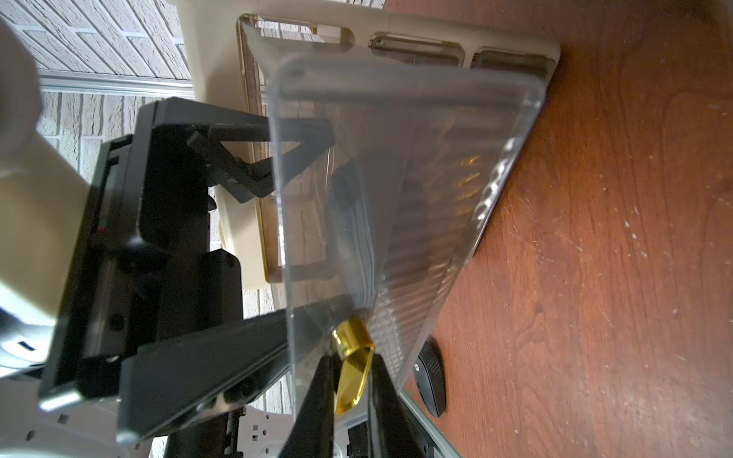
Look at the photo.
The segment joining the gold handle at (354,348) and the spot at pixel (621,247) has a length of 18.5 cm.
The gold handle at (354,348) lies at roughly 9.0 cm from the camera.
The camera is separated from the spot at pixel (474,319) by 29.6 cm.
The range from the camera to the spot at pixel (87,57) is 58.7 cm.
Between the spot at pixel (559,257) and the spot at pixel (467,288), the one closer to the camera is the spot at pixel (559,257).
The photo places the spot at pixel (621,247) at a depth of 16.2 cm.
